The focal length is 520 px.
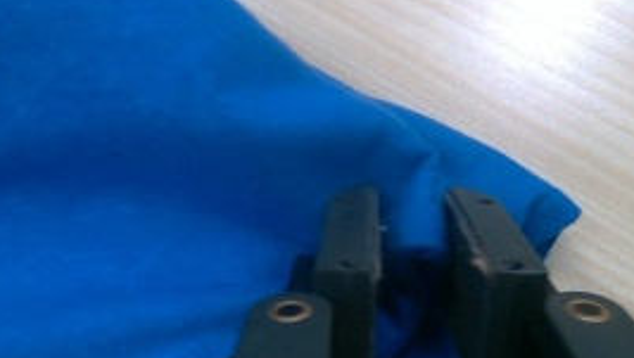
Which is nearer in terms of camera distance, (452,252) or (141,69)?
(452,252)

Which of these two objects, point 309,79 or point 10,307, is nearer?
point 10,307

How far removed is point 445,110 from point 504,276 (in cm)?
8.0

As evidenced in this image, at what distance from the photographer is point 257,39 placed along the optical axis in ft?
0.404

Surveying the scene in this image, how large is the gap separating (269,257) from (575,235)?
0.072 meters

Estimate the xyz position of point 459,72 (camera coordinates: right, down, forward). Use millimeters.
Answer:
(42, -31, 148)

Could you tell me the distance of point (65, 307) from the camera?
0.100 meters

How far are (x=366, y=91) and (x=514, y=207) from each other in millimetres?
54

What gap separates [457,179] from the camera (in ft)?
0.374

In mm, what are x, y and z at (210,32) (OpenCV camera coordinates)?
(-24, -33, 121)

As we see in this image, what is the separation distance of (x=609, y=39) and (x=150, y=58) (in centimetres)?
13.4

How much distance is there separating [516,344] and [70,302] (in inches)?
3.17

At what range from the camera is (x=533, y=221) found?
0.349ft

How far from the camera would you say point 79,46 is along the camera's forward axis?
0.118 metres

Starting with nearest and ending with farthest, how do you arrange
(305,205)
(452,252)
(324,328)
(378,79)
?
(324,328) → (452,252) → (305,205) → (378,79)

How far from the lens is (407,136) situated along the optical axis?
0.368ft

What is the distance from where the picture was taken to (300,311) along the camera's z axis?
0.228 ft

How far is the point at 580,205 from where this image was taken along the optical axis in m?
0.126

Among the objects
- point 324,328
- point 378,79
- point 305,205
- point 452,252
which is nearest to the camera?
point 324,328

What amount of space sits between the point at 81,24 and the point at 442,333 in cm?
10.0

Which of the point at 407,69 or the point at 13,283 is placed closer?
the point at 13,283

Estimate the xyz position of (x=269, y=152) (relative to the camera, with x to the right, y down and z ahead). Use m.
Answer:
(-0.010, -0.005, 0.110)

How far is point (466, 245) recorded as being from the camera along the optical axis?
0.079 meters
